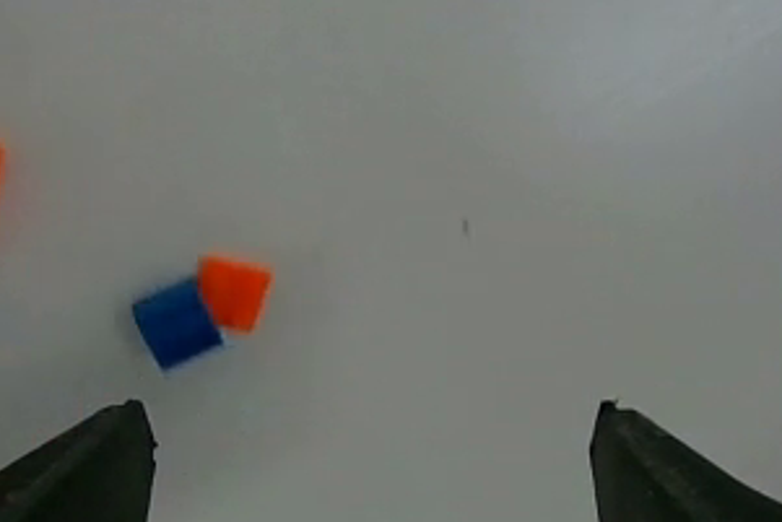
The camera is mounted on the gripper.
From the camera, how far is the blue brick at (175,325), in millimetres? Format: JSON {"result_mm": 236}
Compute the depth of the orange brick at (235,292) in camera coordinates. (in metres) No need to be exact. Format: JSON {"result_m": 0.24}
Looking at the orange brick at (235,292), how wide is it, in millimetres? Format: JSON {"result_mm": 15}
